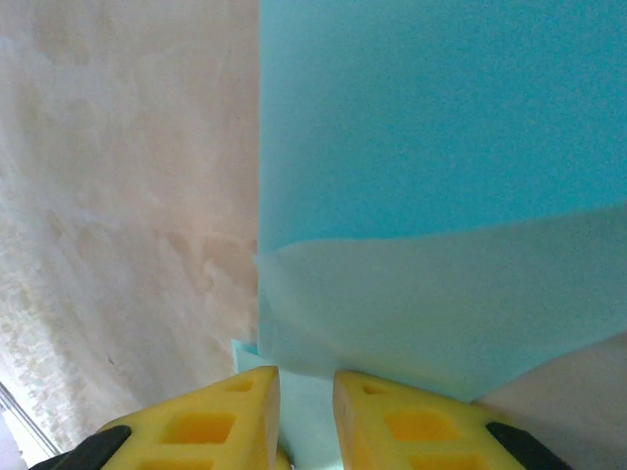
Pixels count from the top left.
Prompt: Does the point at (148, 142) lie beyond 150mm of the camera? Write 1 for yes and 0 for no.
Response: 0

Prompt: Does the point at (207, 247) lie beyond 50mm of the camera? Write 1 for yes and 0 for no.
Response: 1

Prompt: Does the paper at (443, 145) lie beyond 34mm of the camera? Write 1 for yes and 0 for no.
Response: 1

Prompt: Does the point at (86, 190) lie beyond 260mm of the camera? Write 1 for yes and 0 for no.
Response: 0

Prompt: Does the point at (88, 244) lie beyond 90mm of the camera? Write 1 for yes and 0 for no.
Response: 1

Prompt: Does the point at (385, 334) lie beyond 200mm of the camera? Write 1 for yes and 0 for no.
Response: 0

